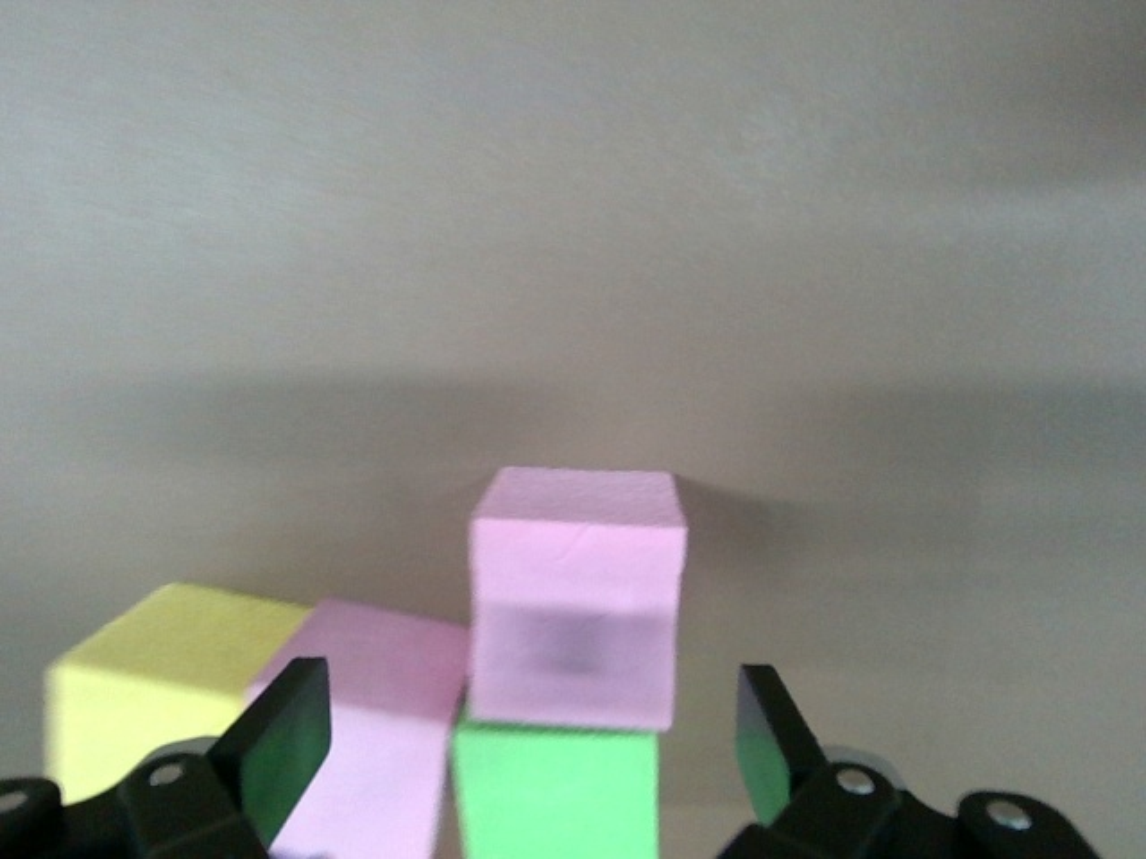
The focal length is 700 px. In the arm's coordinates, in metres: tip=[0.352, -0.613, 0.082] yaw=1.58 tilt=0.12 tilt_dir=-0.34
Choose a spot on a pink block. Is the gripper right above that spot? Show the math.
Pink block: at (575, 550)
Going straight down, the gripper lands at: (545, 639)
Gap right in the image ≈ 0.008 m
Gap up in the image ≈ 0.027 m
Image right, in the arm's axes = (cos(yaw), sin(yaw)) = (cos(1.58), sin(1.58)) = (-0.009, 1.000)
Image up, in the arm's axes = (-sin(yaw), cos(yaw)) = (-1.000, -0.009)
Move = gap right × image right + gap up × image up = 0.008 × (-0.009, 1.000) + 0.027 × (-1.000, -0.009) = (-0.027, 0.008) m
Goal = tip + move = (0.352, -0.613) + (-0.027, 0.008) = (0.325, -0.605) m
Length of the move = √((-0.027)² + 0.008²) = 0.028 m
Lined up (within 0.02 m)? 0.028 ≥ 0.02, so no
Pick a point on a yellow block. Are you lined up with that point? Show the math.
Yellow block: at (162, 679)
Going straight down, the gripper lands at: (545, 639)
Gap right in the image ≈ -0.118 m
Gap up in the image ≈ -0.017 m
Image right, in the arm's axes = (cos(yaw), sin(yaw)) = (cos(1.58), sin(1.58)) = (-0.009, 1.000)
Image up, in the arm's axes = (-sin(yaw), cos(yaw)) = (-1.000, -0.009)
Move = gap right × image right + gap up × image up = -0.118 × (-0.009, 1.000) + (-0.017) × (-1.000, -0.009) = (0.018, -0.118) m
Goal = tip + move = (0.352, -0.613) + (0.018, -0.118) = (0.370, -0.731) m
Length of the move = √(0.018² + (-0.118)²) = 0.119 m
Lined up (within 0.02 m)? 0.119 ≥ 0.02, so no
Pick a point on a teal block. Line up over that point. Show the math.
Teal block: at (543, 791)
Going straight down, the gripper lands at: (545, 639)
Gap right in the image ≈ -0.002 m
Gap up in the image ≈ -0.050 m
Image right, in the arm's axes = (cos(yaw), sin(yaw)) = (cos(1.58), sin(1.58)) = (-0.009, 1.000)
Image up, in the arm's axes = (-sin(yaw), cos(yaw)) = (-1.000, -0.009)
Move = gap right × image right + gap up × image up = -0.002 × (-0.009, 1.000) + (-0.050) × (-1.000, -0.009) = (0.050, -0.002) m
Goal = tip + move = (0.352, -0.613) + (0.050, -0.002) = (0.402, -0.615) m
Length of the move = √(0.050² + (-0.002)²) = 0.050 m
Lined up to begin with (within 0.02 m)? 0.050 ≥ 0.02, so no
